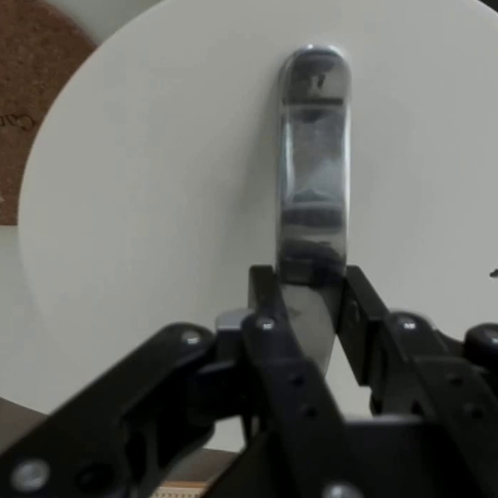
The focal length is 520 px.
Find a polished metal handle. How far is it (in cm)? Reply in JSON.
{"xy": [314, 167], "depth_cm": 16.3}
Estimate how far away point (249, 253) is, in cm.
19.9
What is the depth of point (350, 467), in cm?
7.4
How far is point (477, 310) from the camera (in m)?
0.207
